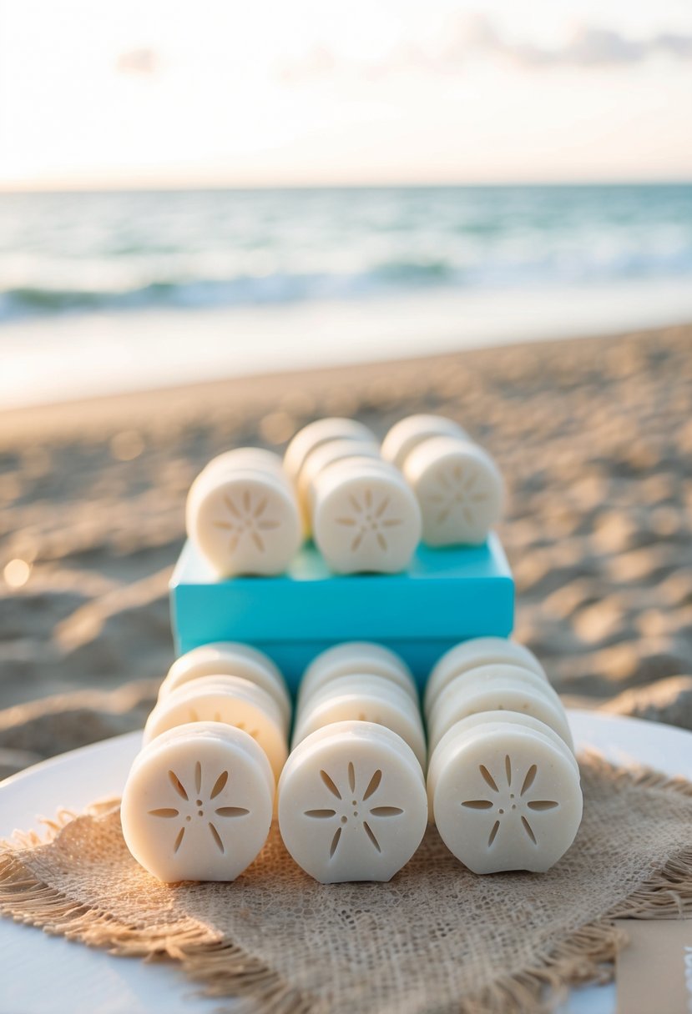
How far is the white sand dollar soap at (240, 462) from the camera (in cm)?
100.2
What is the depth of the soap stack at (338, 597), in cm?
78.2
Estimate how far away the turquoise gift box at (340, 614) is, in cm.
92.7
